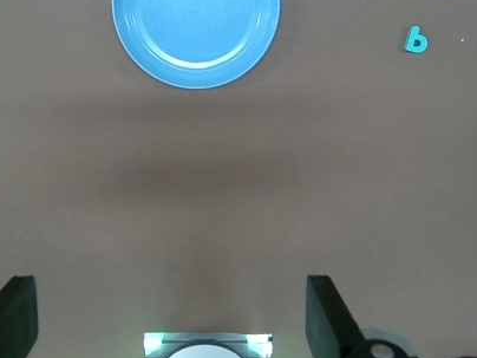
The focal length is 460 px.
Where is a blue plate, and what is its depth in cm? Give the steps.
Location: (196, 1)
Edge pixels: (111, 3), (280, 3)
Span in pixels = 280 − 111 = 169 px
Real span ≈ 19.9 cm
Depth = focal length × real span / span in pixels = 460 × 19.9 / 169 = 54.2 cm
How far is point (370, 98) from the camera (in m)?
0.59
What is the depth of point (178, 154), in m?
0.61
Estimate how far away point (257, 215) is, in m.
0.63
